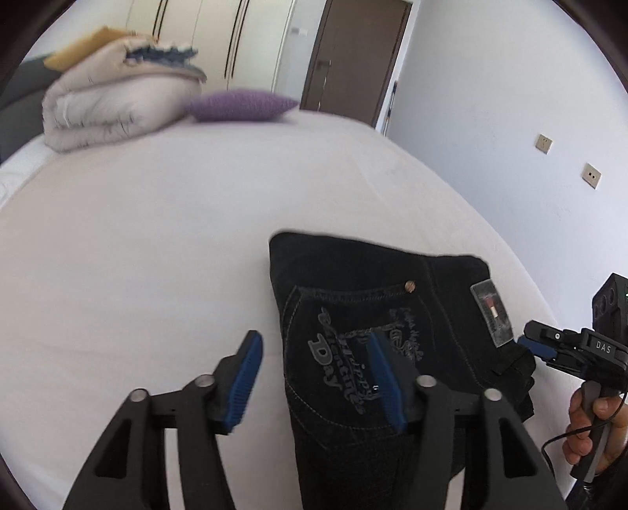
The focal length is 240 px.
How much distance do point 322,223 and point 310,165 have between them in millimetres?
215

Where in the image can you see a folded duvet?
(114, 106)

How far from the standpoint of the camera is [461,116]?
4.039ft

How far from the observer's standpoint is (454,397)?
6.8 centimetres

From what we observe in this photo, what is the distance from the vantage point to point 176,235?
263 millimetres

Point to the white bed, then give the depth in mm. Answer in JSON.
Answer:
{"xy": [137, 243], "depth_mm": 241}

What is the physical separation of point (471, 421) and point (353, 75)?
297.5cm

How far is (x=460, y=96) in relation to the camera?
1.19 m

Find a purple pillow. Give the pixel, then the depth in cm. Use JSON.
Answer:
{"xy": [243, 104], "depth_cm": 66.5}

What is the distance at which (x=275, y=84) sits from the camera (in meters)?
1.58

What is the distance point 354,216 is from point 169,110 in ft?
2.31

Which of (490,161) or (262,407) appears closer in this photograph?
(262,407)

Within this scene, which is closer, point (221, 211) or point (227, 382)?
point (227, 382)

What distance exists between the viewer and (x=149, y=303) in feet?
0.64

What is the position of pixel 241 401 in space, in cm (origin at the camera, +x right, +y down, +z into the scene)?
(-2.6, 4.7, 7.6)

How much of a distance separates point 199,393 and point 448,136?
6.633 ft

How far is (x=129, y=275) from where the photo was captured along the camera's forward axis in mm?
208

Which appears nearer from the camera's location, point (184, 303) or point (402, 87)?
point (184, 303)

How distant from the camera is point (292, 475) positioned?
0.391 ft

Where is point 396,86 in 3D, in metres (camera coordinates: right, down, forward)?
(0.950, -2.102, 2.030)
